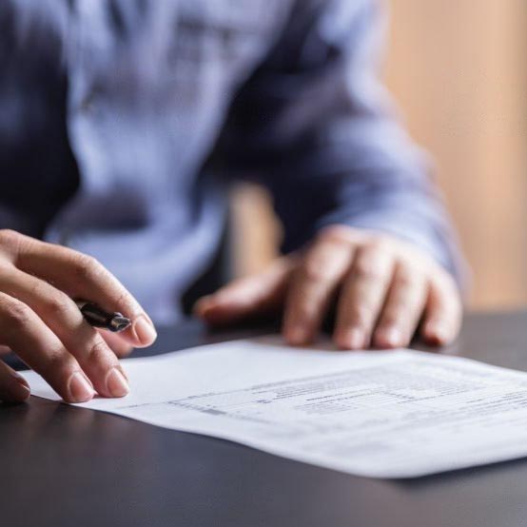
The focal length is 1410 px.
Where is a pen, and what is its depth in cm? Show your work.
Location: (103, 317)
Endpoints: (77, 306), (127, 326)
Size in pixels = sqrt((127 - 77)**2 + (326 - 306)**2) = 54 px
Actual size ~ 2.6 cm
Distance = focal length * actual size / size in pixels = 1410 * 2.6 / 54 = 67.9 cm
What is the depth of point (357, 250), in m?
0.93
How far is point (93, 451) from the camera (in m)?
0.58
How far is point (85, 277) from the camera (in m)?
0.70
